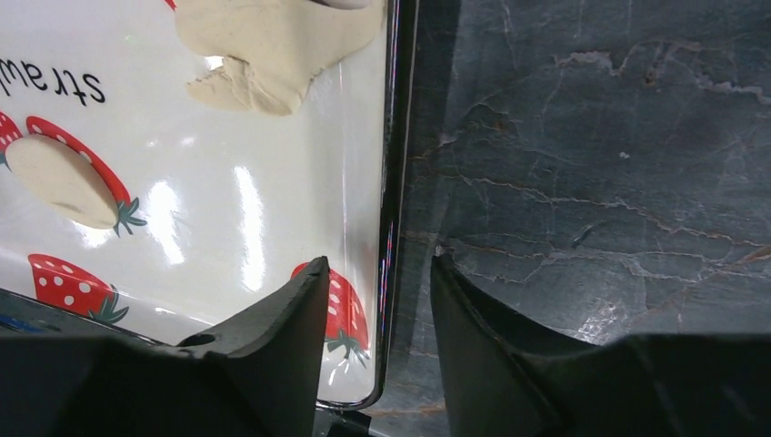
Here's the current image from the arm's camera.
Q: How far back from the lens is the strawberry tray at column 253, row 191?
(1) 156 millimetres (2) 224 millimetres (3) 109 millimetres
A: 1
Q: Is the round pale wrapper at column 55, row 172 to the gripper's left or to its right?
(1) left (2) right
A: 1
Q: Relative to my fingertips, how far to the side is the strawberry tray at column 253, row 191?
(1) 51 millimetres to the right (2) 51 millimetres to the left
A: 2
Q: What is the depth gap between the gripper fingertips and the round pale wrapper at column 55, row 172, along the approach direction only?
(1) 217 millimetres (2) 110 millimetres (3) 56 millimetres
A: 3
